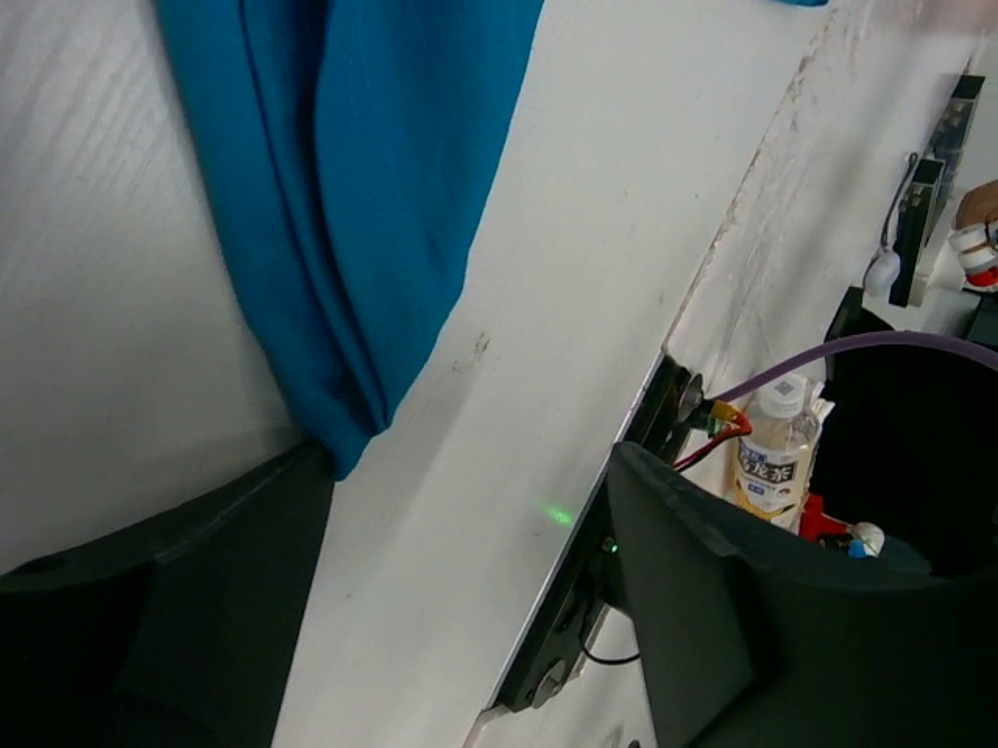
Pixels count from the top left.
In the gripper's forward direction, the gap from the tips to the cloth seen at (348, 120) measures three centimetres.
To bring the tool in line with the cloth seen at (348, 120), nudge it left.
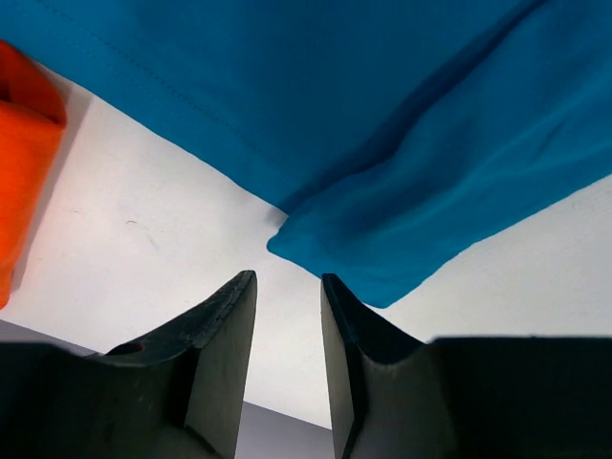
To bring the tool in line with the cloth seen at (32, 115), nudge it left.
